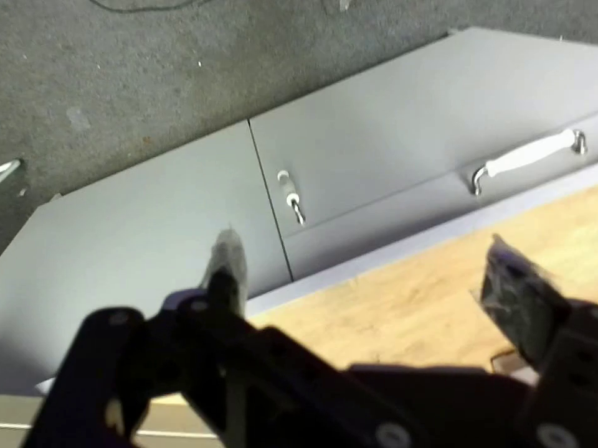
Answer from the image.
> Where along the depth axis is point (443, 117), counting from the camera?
710 mm
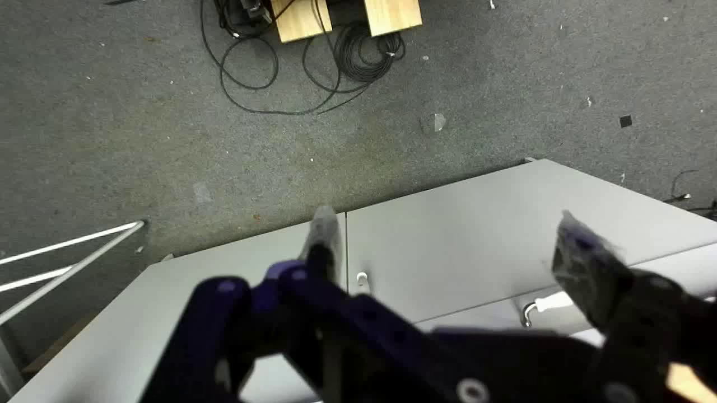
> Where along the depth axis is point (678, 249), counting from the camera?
558 mm
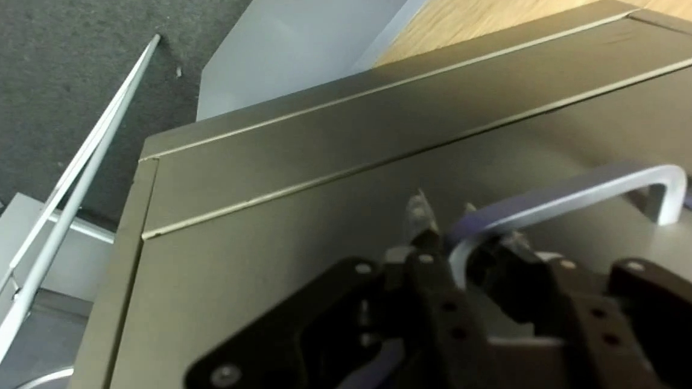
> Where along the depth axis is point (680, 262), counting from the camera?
152 mm
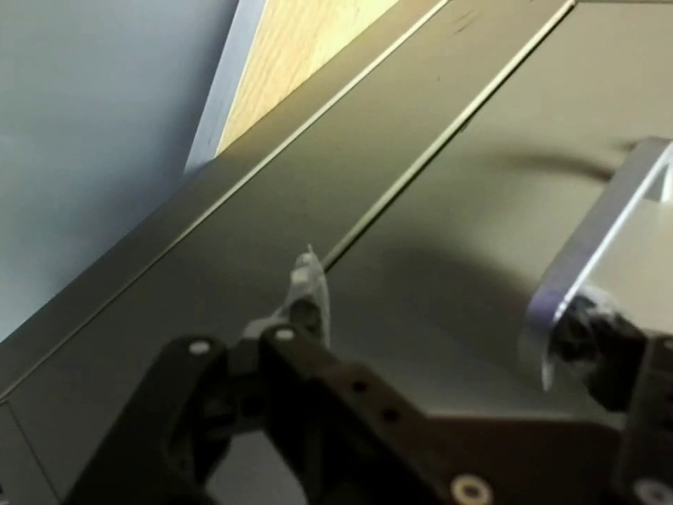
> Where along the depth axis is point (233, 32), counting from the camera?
304 mm
